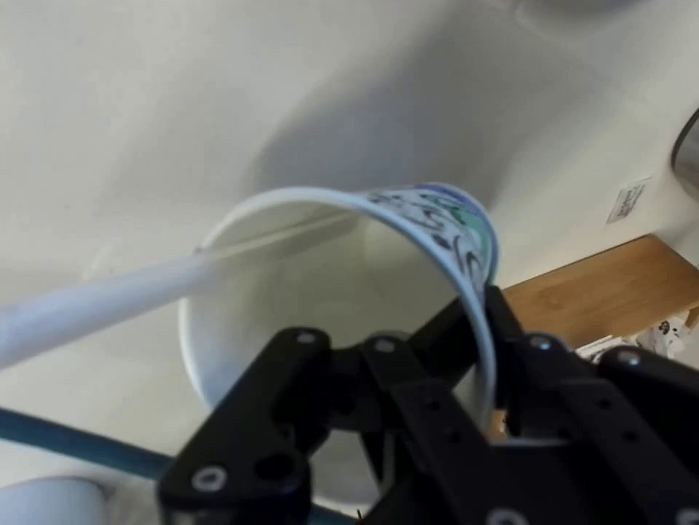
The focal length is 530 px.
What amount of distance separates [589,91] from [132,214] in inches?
8.08

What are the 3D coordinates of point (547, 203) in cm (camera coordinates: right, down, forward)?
(11.1, -3.3, 29.5)

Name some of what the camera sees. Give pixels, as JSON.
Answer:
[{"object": "white stick", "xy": [53, 317]}]

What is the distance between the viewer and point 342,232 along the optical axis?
233 millimetres

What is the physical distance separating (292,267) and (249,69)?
0.078 metres

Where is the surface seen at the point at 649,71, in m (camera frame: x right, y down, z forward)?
(0.146, -0.093, 0.255)

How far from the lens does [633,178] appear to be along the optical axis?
1.039 ft

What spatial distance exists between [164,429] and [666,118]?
0.319 m

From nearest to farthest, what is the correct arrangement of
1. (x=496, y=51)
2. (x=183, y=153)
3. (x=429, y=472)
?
(x=429, y=472), (x=183, y=153), (x=496, y=51)

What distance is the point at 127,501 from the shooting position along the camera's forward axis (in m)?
0.314

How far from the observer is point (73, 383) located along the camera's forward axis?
0.233 meters

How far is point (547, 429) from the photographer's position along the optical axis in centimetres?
10.5

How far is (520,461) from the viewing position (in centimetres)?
8.4

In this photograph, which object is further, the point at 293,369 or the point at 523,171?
the point at 523,171

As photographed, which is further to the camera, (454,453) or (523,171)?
(523,171)

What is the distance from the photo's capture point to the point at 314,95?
18.5 cm

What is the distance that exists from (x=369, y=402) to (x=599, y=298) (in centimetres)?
27.5

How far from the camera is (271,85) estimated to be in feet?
0.577
